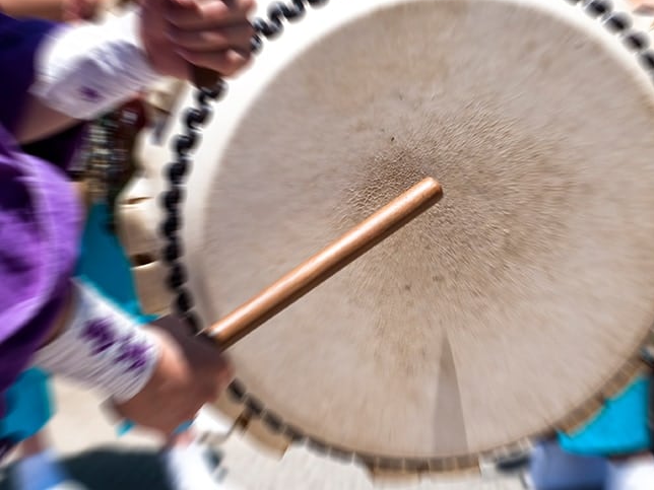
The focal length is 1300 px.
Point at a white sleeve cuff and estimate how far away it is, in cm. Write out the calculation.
Pixel: (92, 67)
Opposite edges: (34, 94), (141, 46)
Span in pixels = √((141 − 34)² + (94 − 46)²) = 117 px
True span ≈ 11.0 cm
Depth = focal length × true span / span in pixels = 1300 × 11.0 / 117 = 122.2 cm
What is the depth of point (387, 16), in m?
1.31
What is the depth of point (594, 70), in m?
1.35
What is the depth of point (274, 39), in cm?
129.6
